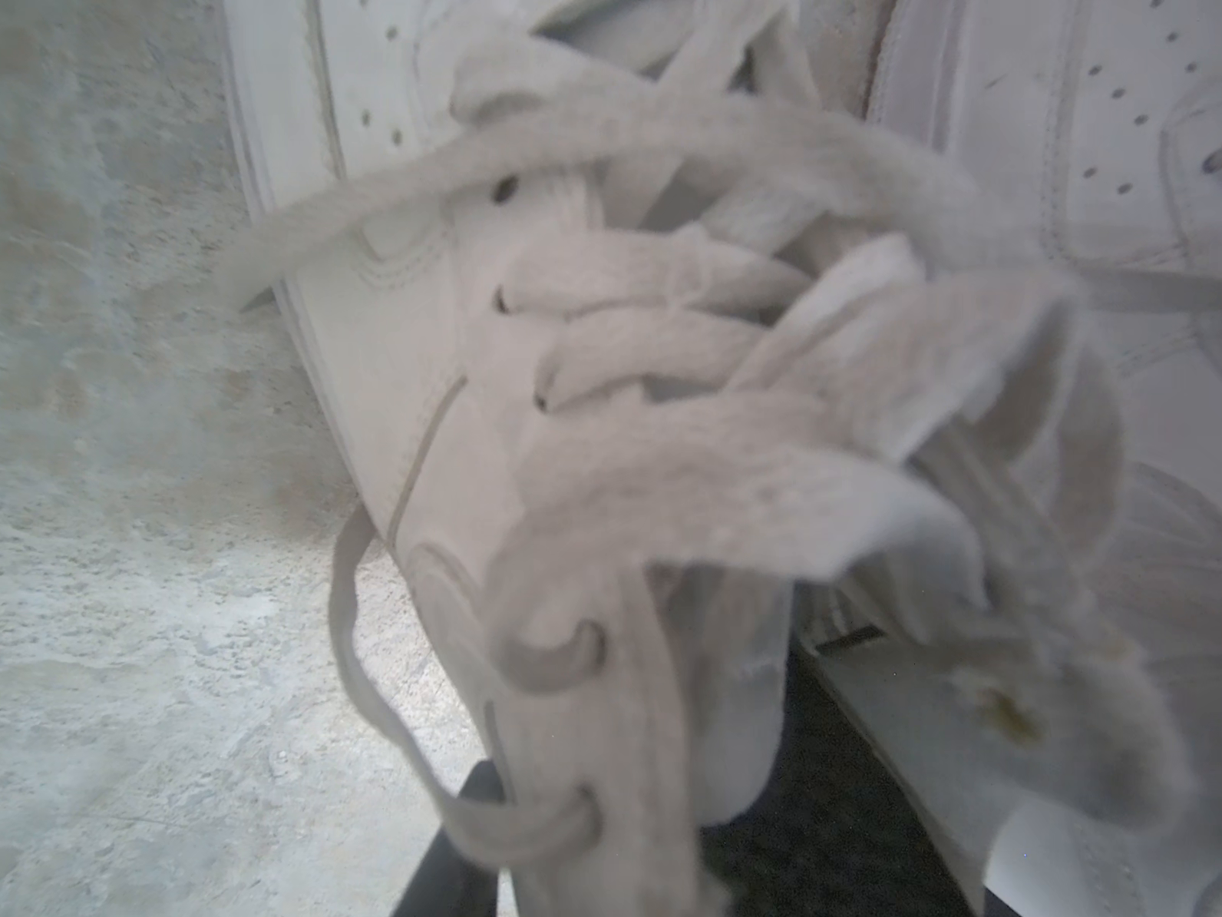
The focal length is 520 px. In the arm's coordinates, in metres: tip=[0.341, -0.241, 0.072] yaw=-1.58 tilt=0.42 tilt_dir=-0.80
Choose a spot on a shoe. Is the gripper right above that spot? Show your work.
Shoe: pixel (1132, 120)
Spot straight below the gripper: (503, 637)
Offset right in the image ≈ 0.119 m
Offset up in the image ≈ 0.115 m
Image right, in the arm's axes = (cos(yaw), sin(yaw)) = (cos(-1.58), sin(-1.58)) = (-0.009, -1.000)
Image up, in the arm's axes = (-sin(yaw), cos(yaw)) = (1.000, -0.009)
Move = offset right × image right + offset up × image up = 0.119 × (-0.009, -1.000) + 0.115 × (1.000, -0.009) = (0.114, -0.120) m
Goal = tip + move = (0.341, -0.241) + (0.114, -0.120) = (0.455, -0.361) m
Length of the move = √(0.114² + (-0.120)²) = 0.166 m
Lined up (within 0.02 m)? 0.166 ≥ 0.02, so no
